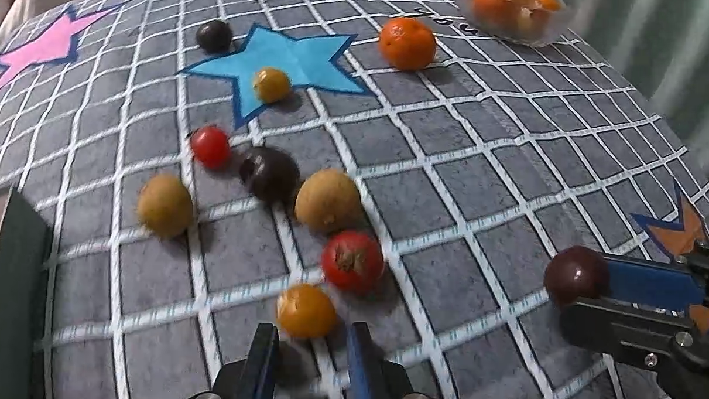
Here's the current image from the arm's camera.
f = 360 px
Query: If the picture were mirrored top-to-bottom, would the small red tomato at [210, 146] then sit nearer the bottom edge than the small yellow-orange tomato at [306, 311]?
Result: Yes
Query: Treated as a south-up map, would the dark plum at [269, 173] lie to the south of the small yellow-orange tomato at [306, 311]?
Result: Yes
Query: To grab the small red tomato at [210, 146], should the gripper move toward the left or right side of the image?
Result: Left
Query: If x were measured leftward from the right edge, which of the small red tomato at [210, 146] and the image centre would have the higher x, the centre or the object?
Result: The object
